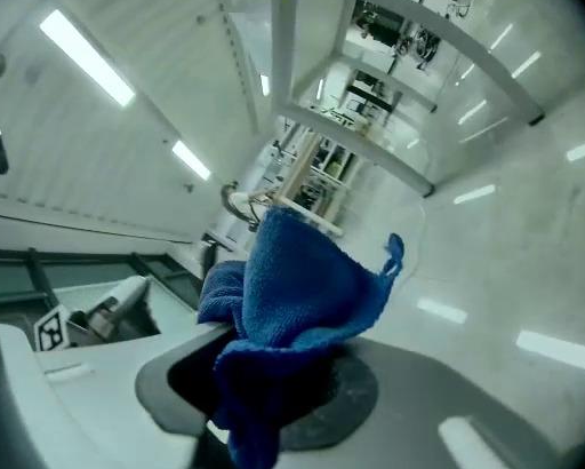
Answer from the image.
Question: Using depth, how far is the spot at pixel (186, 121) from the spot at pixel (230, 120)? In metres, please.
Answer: 1.195 metres or so.

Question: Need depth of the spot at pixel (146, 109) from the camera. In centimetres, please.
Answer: I'd estimate 142.1 centimetres.

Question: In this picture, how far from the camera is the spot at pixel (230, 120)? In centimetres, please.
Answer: Estimated at 312.3 centimetres.

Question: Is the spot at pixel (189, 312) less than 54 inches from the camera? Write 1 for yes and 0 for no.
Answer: 0

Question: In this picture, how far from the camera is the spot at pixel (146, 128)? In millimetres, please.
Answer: It's about 1582 millimetres away.

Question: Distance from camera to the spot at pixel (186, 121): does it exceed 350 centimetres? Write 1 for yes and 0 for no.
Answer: 0

